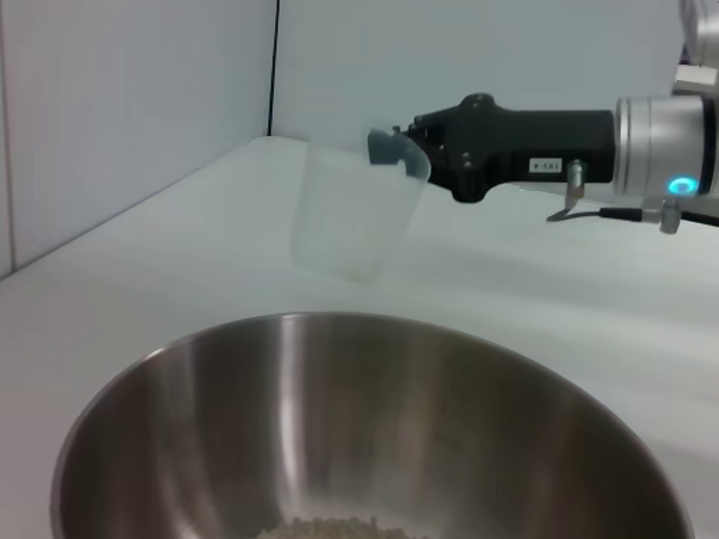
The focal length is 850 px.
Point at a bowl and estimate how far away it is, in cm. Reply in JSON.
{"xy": [257, 424], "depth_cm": 39.0}
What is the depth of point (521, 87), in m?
0.842
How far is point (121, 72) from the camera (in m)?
0.665
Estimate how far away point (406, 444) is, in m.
0.402
